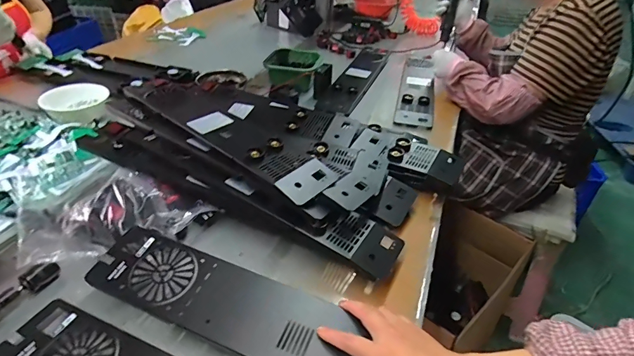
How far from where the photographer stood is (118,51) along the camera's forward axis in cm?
142.0

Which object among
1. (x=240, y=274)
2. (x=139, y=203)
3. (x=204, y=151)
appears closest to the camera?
(x=240, y=274)

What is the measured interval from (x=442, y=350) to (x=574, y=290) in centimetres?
146.8

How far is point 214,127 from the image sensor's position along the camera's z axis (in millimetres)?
678

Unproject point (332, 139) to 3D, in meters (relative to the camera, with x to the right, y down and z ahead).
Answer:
(0.030, -0.074, 0.732)

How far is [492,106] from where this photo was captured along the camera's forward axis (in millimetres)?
913

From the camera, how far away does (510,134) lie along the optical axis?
3.304 ft

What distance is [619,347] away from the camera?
32.6 cm

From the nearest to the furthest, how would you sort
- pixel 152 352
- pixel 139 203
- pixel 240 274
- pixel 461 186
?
pixel 152 352 < pixel 240 274 < pixel 139 203 < pixel 461 186

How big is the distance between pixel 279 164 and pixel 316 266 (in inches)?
6.70

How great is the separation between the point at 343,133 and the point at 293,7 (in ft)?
3.284

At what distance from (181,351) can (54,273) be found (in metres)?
0.228

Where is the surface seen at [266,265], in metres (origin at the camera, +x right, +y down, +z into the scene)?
(-0.077, 0.134, 0.582)

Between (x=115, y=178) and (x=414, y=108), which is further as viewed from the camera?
(x=414, y=108)

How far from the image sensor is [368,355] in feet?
1.293

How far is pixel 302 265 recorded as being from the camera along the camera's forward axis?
1.936 ft

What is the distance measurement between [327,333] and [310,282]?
0.156 m

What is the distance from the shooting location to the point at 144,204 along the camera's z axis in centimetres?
56.8

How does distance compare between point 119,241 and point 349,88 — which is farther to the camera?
point 349,88

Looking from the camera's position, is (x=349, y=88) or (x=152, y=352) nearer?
(x=152, y=352)

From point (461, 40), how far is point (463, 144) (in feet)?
1.180

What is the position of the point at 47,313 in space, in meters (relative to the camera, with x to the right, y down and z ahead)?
(-0.333, 0.167, 0.472)

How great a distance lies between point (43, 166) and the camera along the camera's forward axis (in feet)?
2.282
